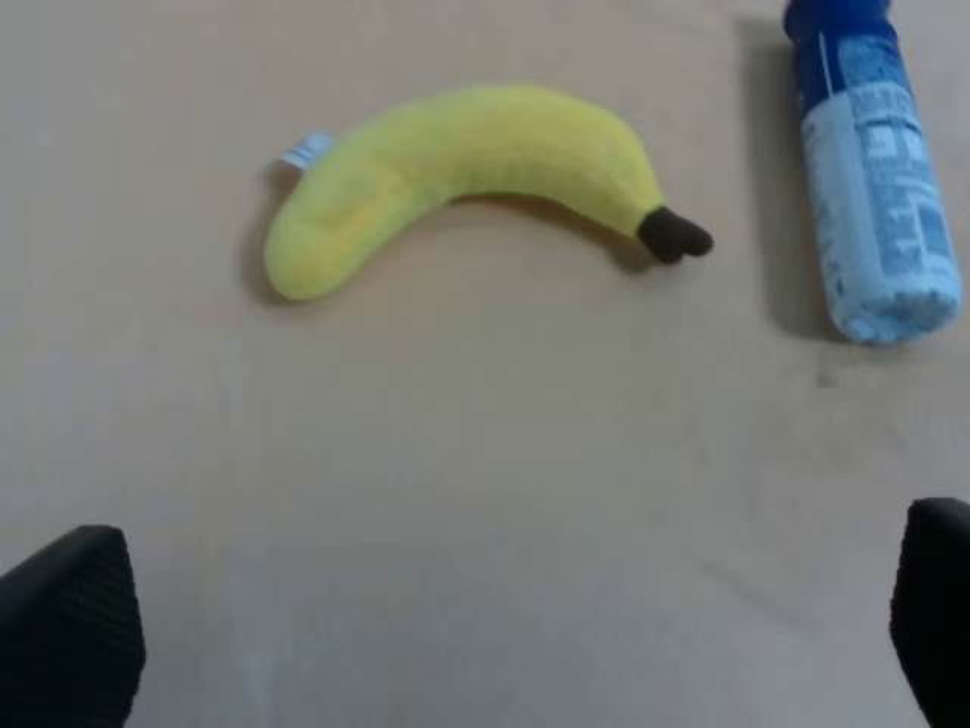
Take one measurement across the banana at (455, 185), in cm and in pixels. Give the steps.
Real size ≈ 15.2 cm
Endpoints: (284, 203), (650, 166)
Size in pixels = √((650 − 284)² + (203 − 166)²) = 368 px
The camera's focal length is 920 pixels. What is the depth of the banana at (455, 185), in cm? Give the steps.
Depth = focal length × real size / size in pixels = 920 × 15.2 / 368 = 38.0 cm
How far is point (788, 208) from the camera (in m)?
0.420
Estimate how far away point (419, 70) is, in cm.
44.9
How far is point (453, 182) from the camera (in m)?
0.391
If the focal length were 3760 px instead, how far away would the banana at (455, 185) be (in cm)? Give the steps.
Depth = focal length × real size / size in pixels = 3760 × 15.2 / 368 = 155.3 cm
